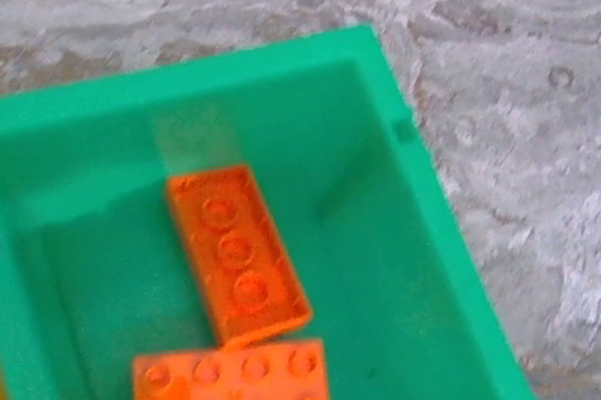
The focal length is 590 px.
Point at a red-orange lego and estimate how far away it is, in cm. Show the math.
Location: (257, 303)
Endpoints: (209, 172), (269, 337)
Apparent size = √((269 − 209)² + (337 − 172)²) = 176 px
Real size ≈ 6.2 cm
Distance = focal length × real size ÷ apparent size = 590 × 6.2 ÷ 176 = 20.8 cm
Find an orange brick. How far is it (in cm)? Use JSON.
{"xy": [206, 397], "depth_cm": 18.9}
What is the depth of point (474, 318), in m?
0.156
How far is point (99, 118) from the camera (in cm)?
14.9
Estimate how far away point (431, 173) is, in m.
0.164
